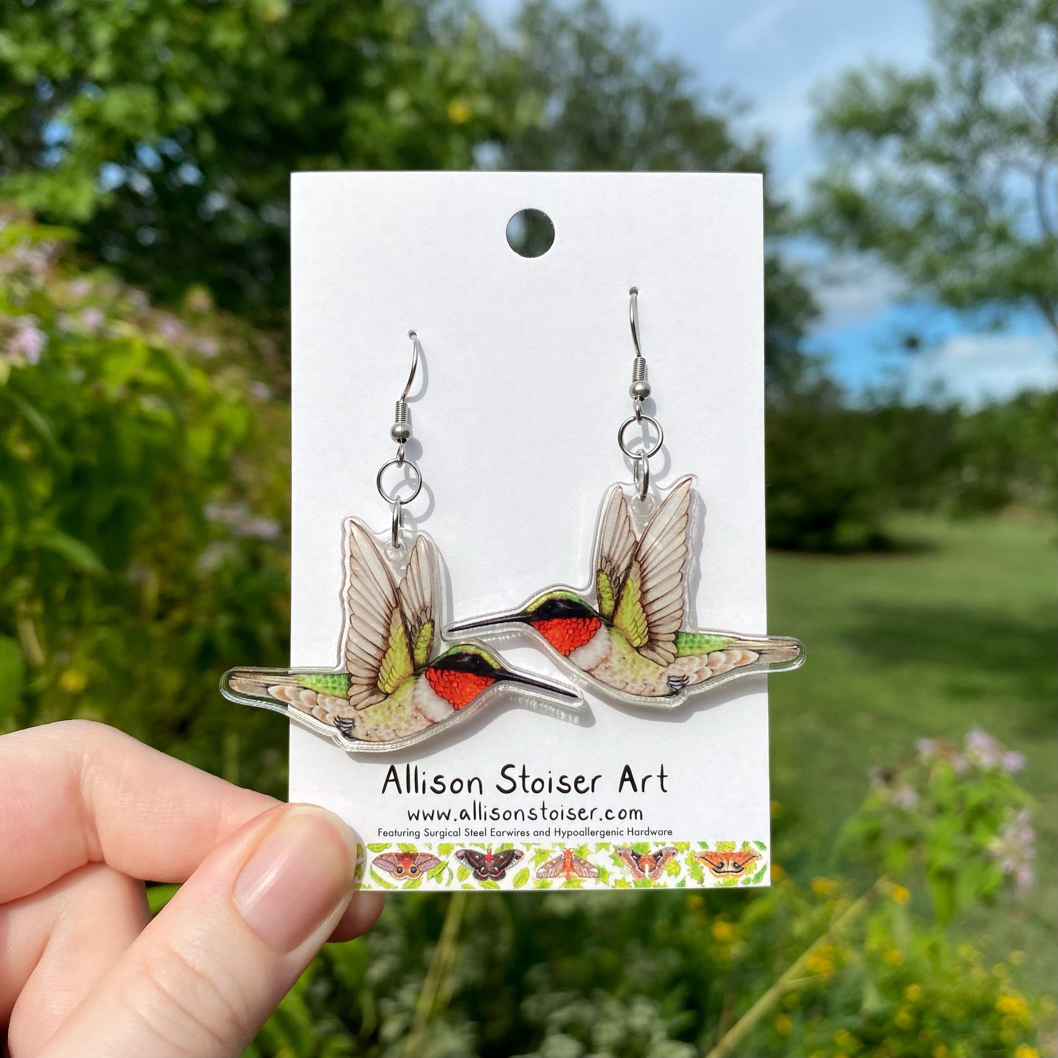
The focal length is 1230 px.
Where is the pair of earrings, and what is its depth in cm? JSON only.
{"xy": [568, 621], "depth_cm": 16.9}
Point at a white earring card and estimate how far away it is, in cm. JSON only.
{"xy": [535, 511], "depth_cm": 17.3}
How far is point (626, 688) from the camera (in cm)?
16.9
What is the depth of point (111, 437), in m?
0.233
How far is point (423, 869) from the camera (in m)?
0.168
